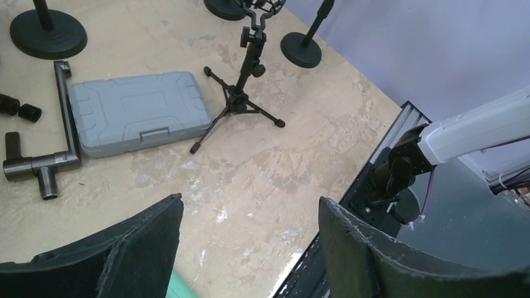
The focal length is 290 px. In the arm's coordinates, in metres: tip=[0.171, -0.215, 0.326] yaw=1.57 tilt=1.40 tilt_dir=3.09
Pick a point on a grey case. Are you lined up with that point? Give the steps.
Grey case: pixel (138, 113)
Where the gripper would land if it went straight down: (187, 284)
Gap right in the image ≈ -0.113 m
Gap up in the image ≈ 0.232 m
Image right, in the arm's axes = (cos(yaw), sin(yaw)) = (cos(1.57), sin(1.57)) = (0.001, 1.000)
Image up, in the arm's axes = (-sin(yaw), cos(yaw)) = (-1.000, 0.001)
Move = gap right × image right + gap up × image up = -0.113 × (0.001, 1.000) + 0.232 × (-1.000, 0.001) = (-0.232, -0.113) m
New position = tip + move = (0.171, -0.215) + (-0.232, -0.113) = (-0.061, -0.328) m
Distance to move = √((-0.232)² + (-0.113)²) = 0.258 m
Lined up (within 0.02 m)? 0.258 ≥ 0.02, so no
